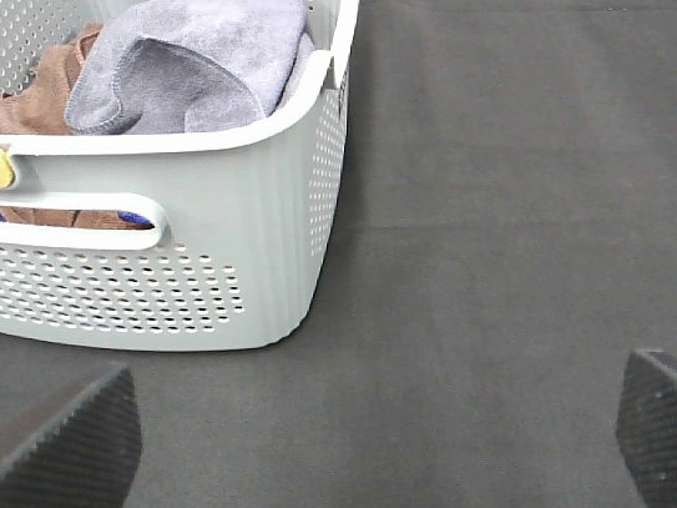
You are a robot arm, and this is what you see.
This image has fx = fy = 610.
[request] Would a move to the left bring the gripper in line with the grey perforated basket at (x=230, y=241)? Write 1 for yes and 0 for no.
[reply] 1
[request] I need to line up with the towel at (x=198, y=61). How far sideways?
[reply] left: 11.5cm
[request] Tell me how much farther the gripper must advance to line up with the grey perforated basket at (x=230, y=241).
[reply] 18.3cm
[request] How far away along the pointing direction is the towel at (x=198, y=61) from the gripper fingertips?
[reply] 33.7cm
